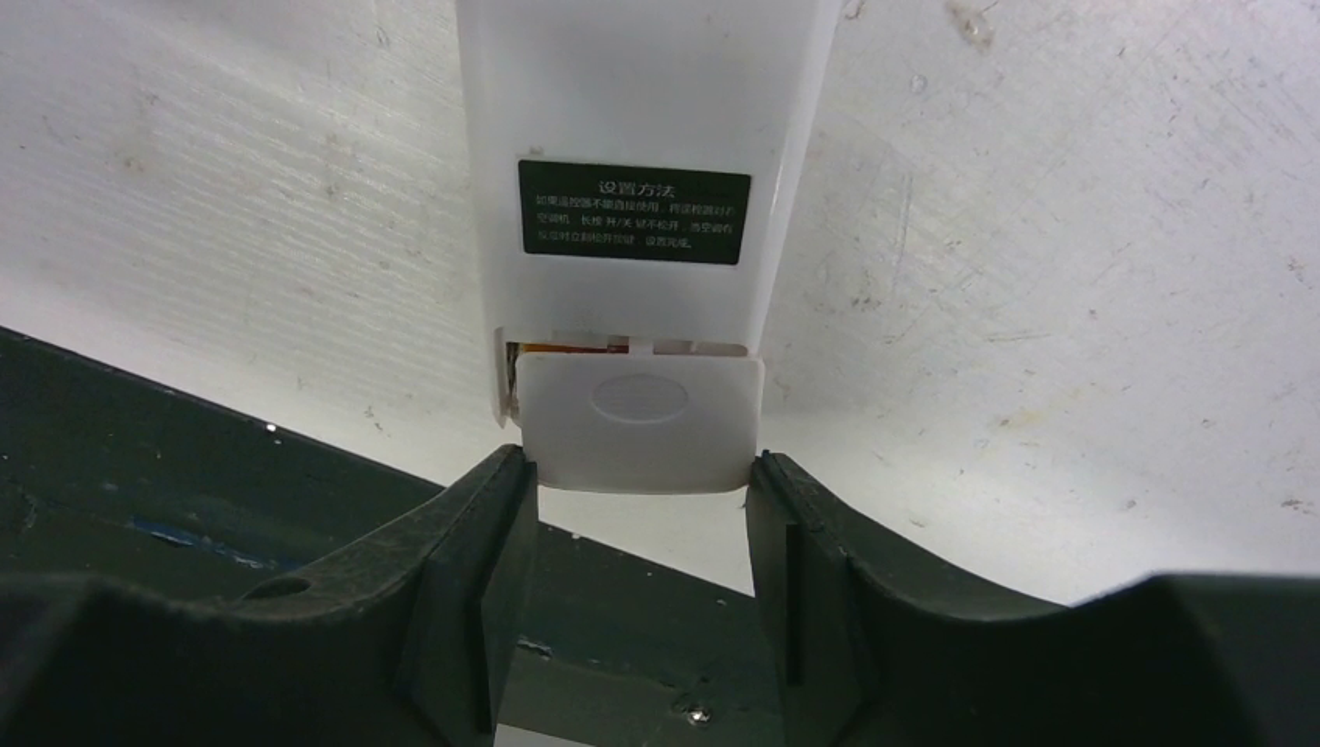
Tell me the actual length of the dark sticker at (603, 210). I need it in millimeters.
Probably 36 mm.
